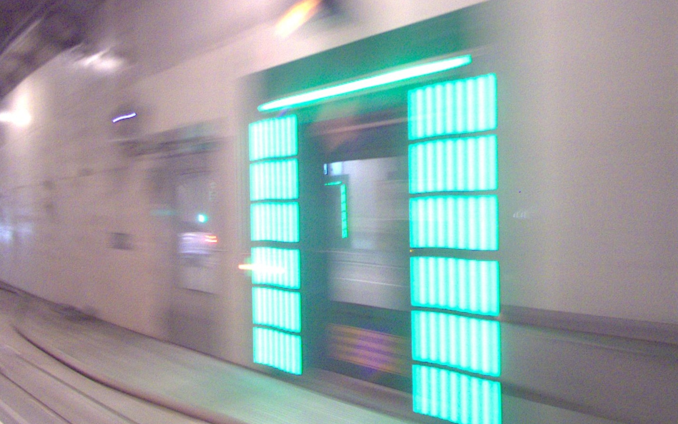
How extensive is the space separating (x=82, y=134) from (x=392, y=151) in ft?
16.6

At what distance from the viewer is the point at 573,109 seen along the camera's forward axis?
2666 millimetres

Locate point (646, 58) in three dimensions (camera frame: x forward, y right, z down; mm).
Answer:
(2476, 1493, -729)

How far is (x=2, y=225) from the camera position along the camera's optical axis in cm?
1032

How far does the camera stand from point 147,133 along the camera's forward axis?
5360mm

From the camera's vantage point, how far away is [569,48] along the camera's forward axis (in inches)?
106

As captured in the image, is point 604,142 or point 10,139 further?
point 10,139

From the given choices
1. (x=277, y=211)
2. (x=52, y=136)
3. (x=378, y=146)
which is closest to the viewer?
(x=378, y=146)

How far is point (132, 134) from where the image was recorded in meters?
5.23

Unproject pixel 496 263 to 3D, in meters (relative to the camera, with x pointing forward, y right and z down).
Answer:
(2.90, 0.92, 0.29)

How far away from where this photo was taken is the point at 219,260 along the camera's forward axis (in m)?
4.51

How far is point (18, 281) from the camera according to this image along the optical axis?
936cm

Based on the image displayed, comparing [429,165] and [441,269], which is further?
[429,165]

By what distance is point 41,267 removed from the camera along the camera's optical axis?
8036 mm

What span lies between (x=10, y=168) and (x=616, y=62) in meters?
11.0

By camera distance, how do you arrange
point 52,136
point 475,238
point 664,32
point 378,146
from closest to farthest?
point 664,32, point 475,238, point 378,146, point 52,136

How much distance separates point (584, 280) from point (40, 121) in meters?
8.54

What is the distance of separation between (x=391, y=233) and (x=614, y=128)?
1677 millimetres

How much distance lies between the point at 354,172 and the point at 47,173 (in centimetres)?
629

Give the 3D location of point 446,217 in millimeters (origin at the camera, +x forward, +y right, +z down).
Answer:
(3160, 684, 35)

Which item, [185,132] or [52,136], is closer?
[185,132]

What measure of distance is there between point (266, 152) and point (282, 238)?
2.51ft

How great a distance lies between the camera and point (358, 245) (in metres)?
4.05
